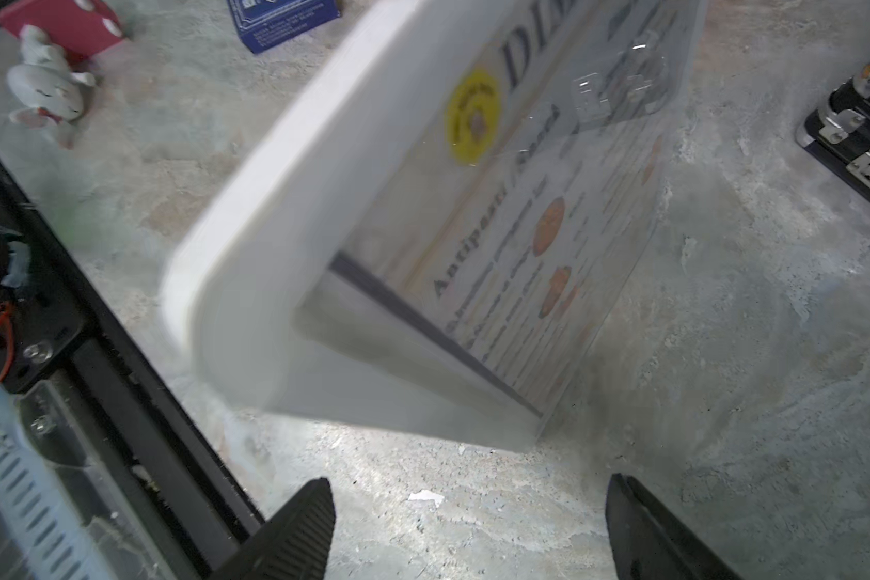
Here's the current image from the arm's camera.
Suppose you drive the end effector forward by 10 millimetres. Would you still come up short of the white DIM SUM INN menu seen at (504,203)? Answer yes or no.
Yes.
